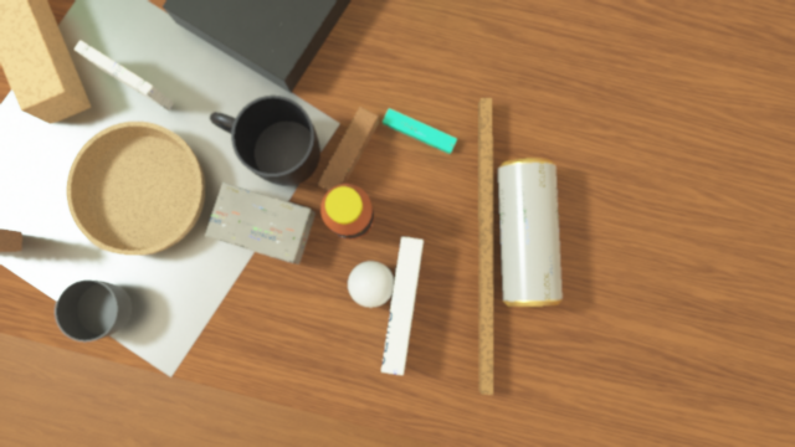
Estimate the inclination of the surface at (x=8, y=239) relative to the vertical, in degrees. Approx. 0°
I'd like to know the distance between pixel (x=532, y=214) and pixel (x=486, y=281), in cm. Approx. 7.8 centimetres
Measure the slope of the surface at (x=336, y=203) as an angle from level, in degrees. Approx. 0°
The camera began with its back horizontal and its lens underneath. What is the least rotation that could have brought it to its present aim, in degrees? Approx. 5°
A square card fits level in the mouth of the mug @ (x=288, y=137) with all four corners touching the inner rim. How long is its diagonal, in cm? Approx. 6.8 centimetres
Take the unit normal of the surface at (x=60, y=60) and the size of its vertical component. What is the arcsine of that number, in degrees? Approx. 0°
